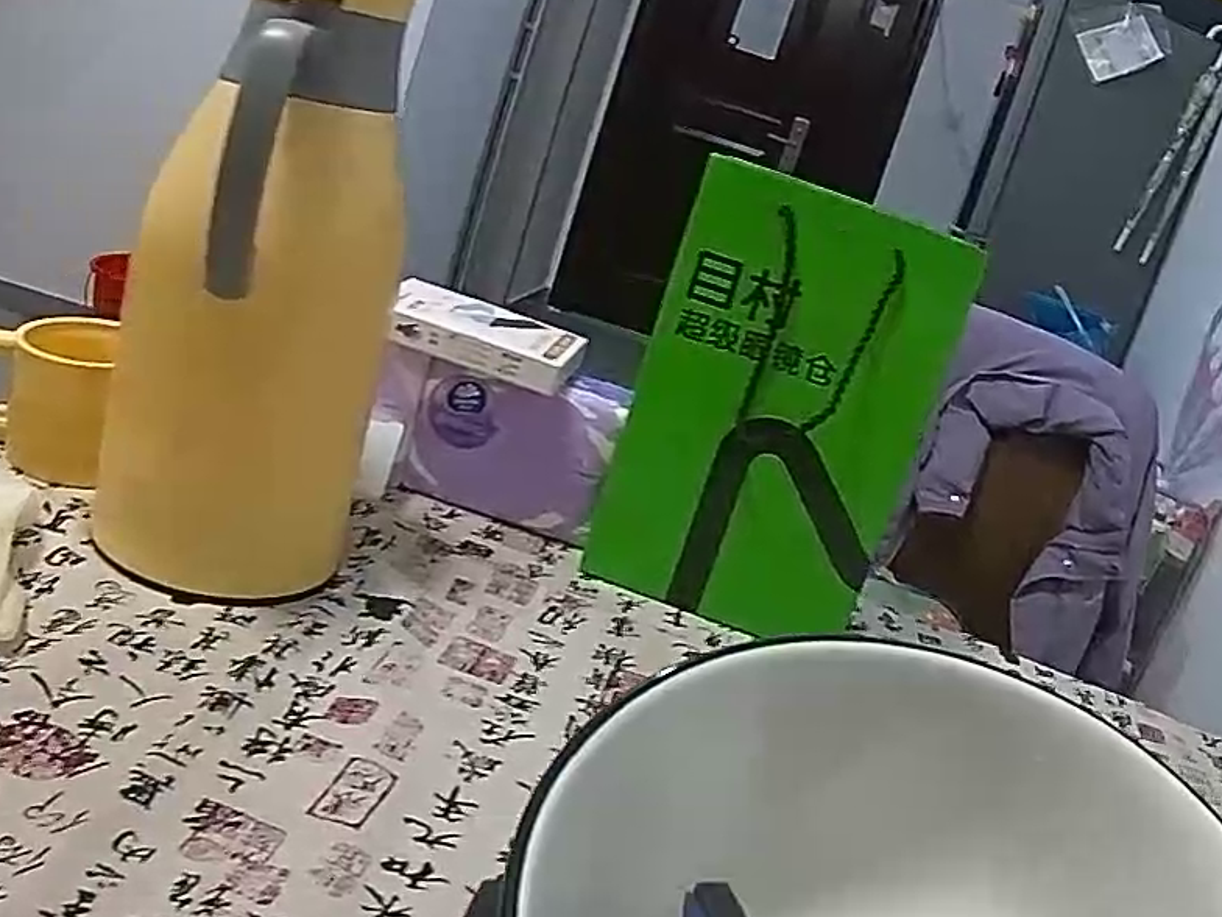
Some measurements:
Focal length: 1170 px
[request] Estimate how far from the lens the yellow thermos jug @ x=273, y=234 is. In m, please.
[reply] about 0.502 m
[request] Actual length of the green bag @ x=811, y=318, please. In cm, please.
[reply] about 27.5 cm
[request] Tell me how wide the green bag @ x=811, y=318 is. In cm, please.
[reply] about 17.5 cm
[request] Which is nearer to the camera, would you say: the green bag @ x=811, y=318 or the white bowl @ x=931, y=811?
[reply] the white bowl
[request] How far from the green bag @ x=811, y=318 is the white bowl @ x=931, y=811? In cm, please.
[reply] about 53.9 cm
